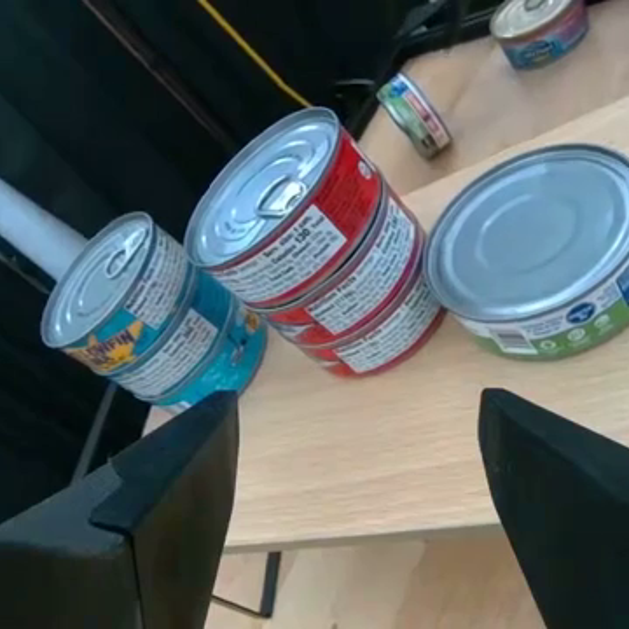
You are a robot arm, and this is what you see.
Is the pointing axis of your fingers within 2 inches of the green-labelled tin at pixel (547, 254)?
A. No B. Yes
A.
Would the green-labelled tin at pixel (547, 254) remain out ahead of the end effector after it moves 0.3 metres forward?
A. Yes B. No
B.
